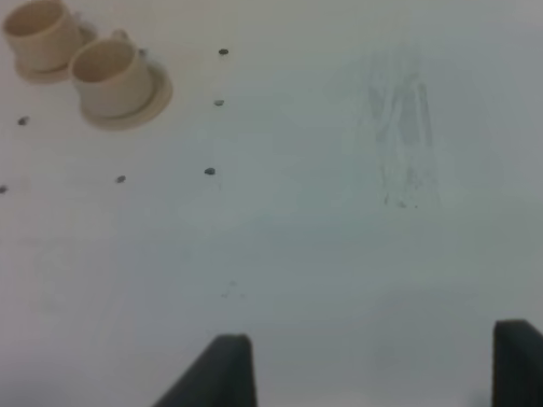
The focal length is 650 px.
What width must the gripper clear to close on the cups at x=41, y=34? Approx. 56 mm.
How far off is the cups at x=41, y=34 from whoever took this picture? Approx. 546 mm.
